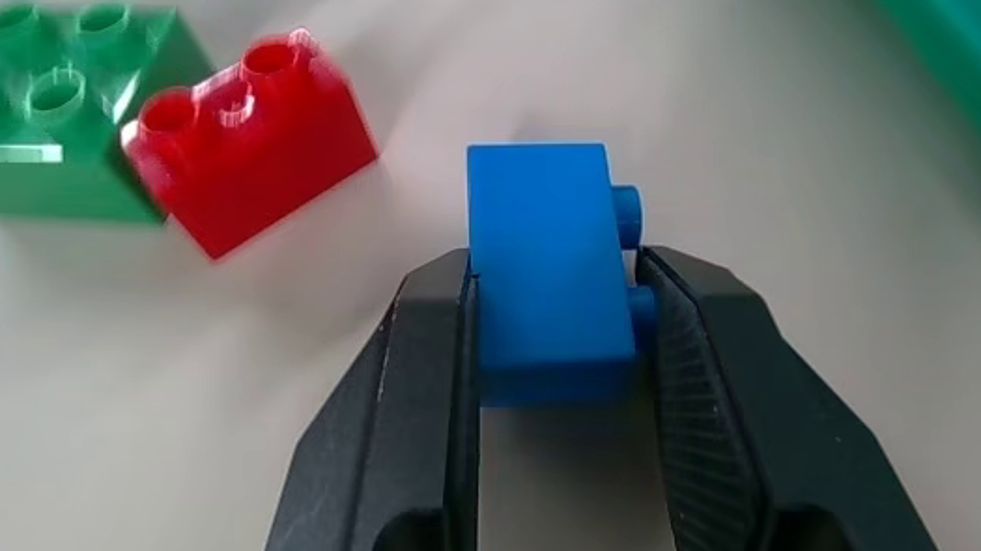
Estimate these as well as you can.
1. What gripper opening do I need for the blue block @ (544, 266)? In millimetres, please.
18 millimetres
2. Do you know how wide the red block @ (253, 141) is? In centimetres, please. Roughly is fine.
3 centimetres
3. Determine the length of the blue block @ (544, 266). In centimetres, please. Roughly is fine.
3 centimetres
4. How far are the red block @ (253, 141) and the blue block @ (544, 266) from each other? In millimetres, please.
47 millimetres
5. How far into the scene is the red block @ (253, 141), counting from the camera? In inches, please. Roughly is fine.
4 inches
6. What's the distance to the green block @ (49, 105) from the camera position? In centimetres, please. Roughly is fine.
11 centimetres
